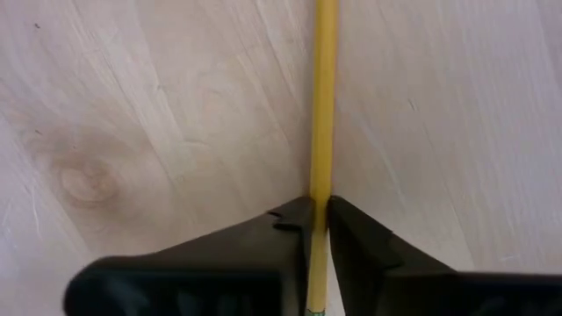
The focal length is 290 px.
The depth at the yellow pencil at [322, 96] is ninety-five millimetres.
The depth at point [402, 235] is one hundred six millimetres.
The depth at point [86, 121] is one hundred one millimetres.
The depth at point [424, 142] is one hundred millimetres.
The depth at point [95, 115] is one hundred one millimetres.
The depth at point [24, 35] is ninety-six millimetres.
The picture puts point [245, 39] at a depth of ninety-four millimetres.
